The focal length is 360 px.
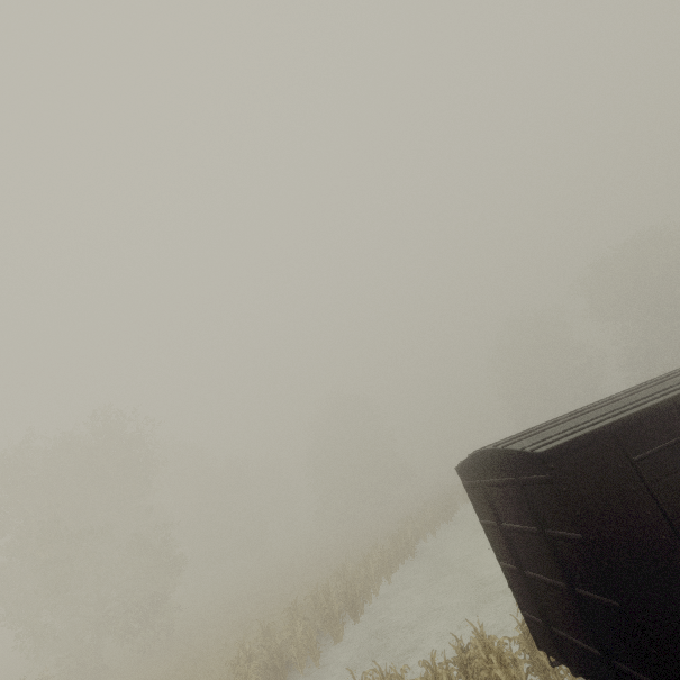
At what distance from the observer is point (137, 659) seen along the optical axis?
2497 cm

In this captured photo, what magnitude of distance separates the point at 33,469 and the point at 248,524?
92.0ft

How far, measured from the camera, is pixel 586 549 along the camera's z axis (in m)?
5.16

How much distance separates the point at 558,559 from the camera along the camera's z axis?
5772mm

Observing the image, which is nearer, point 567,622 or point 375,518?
point 567,622

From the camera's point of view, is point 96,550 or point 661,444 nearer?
point 661,444

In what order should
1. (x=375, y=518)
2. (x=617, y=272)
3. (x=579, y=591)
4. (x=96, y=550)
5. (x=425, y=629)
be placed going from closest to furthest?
(x=579, y=591) < (x=425, y=629) < (x=96, y=550) < (x=617, y=272) < (x=375, y=518)

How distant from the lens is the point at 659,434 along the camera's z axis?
573 centimetres

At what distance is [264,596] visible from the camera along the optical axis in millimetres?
27109

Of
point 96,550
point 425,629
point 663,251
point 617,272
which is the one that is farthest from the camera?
point 617,272

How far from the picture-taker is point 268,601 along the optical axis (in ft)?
84.8

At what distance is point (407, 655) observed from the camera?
1309 centimetres

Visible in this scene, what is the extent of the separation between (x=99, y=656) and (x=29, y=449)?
1497 cm

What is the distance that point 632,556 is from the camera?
5.00m

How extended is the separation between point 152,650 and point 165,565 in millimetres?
4740

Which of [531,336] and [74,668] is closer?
[74,668]
